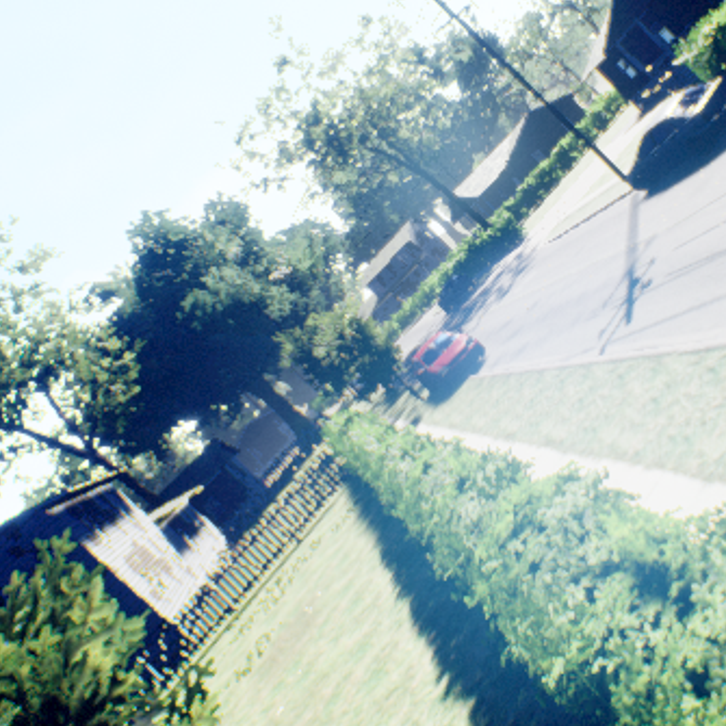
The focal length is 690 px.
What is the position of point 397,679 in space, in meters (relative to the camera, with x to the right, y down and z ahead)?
(0.63, 4.27, 10.73)

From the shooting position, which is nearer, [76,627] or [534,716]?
[534,716]

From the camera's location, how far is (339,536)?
22.6 metres

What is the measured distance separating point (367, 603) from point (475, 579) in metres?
9.75

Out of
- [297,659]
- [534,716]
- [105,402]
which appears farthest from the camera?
[105,402]

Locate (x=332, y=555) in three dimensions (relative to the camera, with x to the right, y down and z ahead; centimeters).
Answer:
(-59, 514, 2121)

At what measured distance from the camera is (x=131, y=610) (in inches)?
1285

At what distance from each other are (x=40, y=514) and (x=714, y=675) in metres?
33.0

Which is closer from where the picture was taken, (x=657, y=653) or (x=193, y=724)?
(x=657, y=653)

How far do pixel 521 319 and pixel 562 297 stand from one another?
10.8ft

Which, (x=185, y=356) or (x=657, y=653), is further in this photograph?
(x=185, y=356)

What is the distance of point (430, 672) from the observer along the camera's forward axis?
990 cm

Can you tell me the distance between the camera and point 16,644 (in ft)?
35.0

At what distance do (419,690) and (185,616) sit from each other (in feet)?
68.1

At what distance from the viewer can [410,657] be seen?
10.9 m

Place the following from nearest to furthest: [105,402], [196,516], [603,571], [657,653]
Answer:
[657,653], [603,571], [196,516], [105,402]

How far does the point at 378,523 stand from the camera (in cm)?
1920

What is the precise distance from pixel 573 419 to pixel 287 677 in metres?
8.43

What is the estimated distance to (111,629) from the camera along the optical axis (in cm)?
1223

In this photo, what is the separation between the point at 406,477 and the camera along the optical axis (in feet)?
35.7

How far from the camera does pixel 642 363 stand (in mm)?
10520

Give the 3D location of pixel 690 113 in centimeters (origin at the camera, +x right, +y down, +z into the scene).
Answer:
(892, -675, 1686)

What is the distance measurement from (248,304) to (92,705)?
57.1 m
